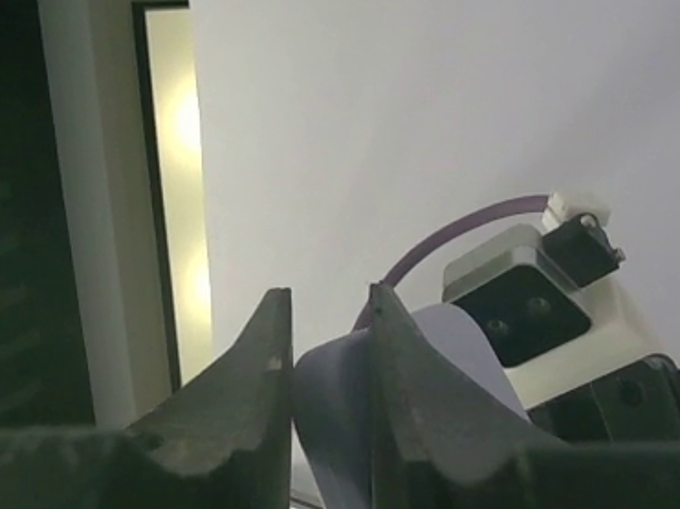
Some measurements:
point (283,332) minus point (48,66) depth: -1.91 m
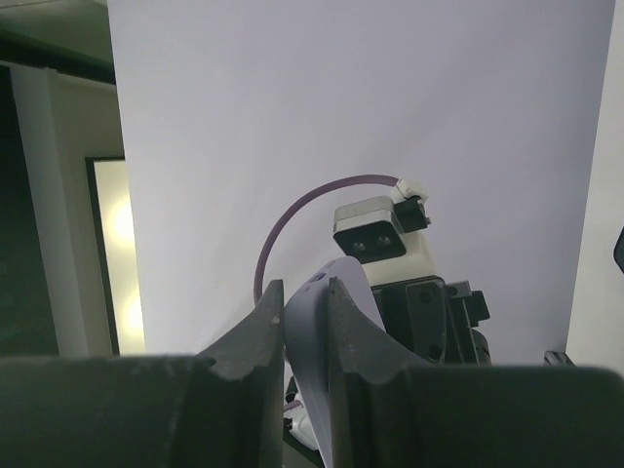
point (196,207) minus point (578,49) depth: 0.24 m
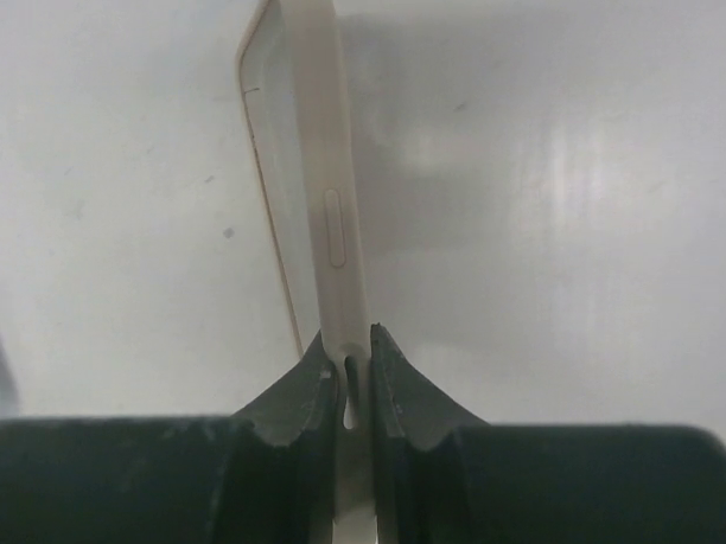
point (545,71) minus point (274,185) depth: -0.03 m
